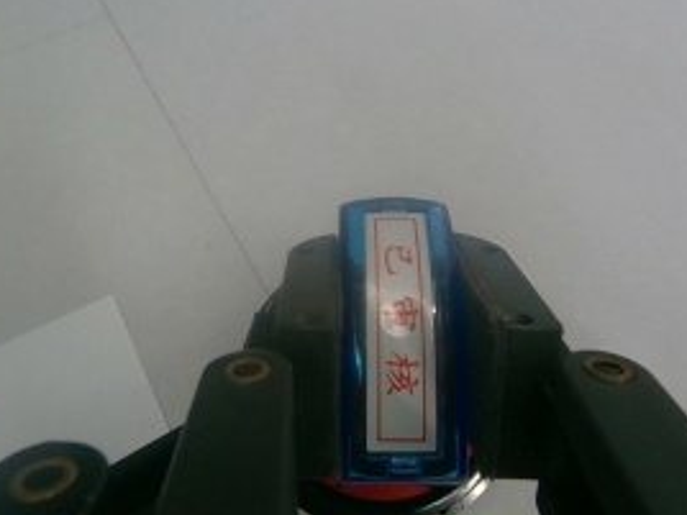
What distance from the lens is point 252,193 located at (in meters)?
0.168

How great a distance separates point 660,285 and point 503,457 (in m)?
0.117

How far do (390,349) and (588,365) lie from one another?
0.029 m

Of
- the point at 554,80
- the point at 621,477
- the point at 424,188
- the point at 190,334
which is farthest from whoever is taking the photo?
the point at 554,80

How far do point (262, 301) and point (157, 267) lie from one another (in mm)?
31

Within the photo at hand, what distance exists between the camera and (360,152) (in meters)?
0.176

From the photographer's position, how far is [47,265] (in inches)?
6.10

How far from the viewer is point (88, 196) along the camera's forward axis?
0.163 m

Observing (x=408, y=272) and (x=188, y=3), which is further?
(x=188, y=3)

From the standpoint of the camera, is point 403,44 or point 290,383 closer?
point 290,383

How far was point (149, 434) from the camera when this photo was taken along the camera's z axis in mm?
141

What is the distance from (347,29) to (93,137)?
92 mm

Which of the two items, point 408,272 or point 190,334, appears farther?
point 190,334

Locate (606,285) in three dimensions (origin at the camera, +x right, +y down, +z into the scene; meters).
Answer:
(0.078, 0.008, 0.165)

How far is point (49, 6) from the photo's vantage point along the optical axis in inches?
7.39

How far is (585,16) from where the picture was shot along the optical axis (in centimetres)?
20.6

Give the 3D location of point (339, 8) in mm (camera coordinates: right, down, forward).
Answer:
(-1, -89, 198)

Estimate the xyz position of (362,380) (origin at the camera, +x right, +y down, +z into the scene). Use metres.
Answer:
(0.003, 0.019, 0.087)

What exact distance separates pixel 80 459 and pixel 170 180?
0.119m

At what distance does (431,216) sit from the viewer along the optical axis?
0.323 feet

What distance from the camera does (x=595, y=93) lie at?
193mm

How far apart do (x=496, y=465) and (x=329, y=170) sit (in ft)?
0.371

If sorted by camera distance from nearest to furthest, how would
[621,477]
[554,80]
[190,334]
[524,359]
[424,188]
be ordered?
[621,477]
[524,359]
[190,334]
[424,188]
[554,80]
